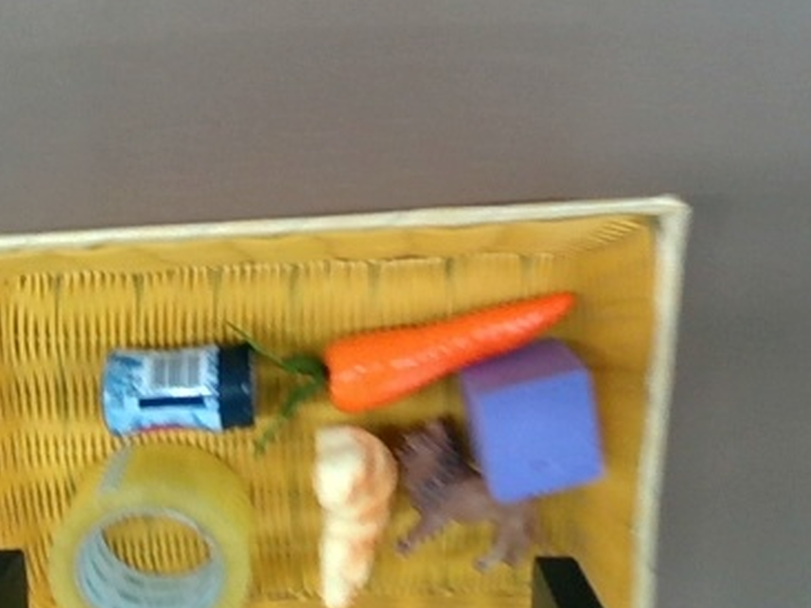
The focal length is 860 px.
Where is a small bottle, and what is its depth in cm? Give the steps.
Pixel: (198, 387)
Endpoints: (102, 393), (252, 386)
Apparent span = √((252 - 102)² + (393 - 386)²) = 150 px
Physical span ≈ 7.8 cm
Depth = focal length · physical span / apparent span = 860 · 7.8 / 150 = 44.7 cm
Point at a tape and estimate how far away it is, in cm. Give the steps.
Pixel: (125, 604)
Endpoints: (54, 549), (249, 549)
Apparent span = 249 - 54 = 195 px
Physical span ≈ 10.5 cm
Depth = focal length · physical span / apparent span = 860 · 10.5 / 195 = 46.3 cm
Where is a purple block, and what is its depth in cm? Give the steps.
Pixel: (532, 424)
Endpoints: (516, 350), (551, 490)
Apparent span = √((551 - 516)² + (490 - 350)²) = 144 px
Physical span ≈ 7.4 cm
Depth = focal length · physical span / apparent span = 860 · 7.4 / 144 = 44.2 cm
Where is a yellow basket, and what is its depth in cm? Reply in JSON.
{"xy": [7, 325], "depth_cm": 47.7}
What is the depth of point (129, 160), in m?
0.459
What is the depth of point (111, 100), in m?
0.451
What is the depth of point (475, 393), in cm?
44.2
